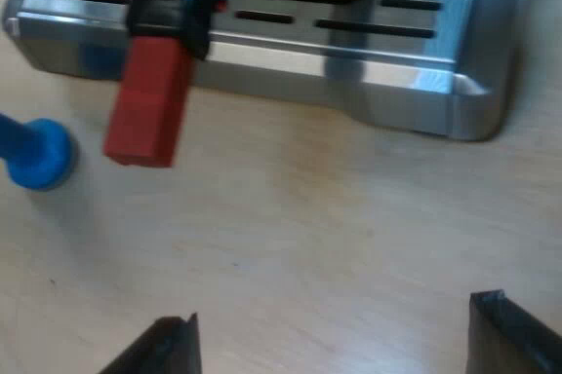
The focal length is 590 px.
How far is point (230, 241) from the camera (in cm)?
37.0
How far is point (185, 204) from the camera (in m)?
0.385
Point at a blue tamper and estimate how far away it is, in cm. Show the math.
Pixel: (34, 152)
Edge pixels: (38, 119), (38, 190)
Apparent size = 190 - 119 = 71 px
Real size ≈ 4.9 cm
Distance from the camera = focal length * real size / apparent size = 590 * 4.9 / 71 = 40.7 cm
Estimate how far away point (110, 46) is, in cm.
36.8
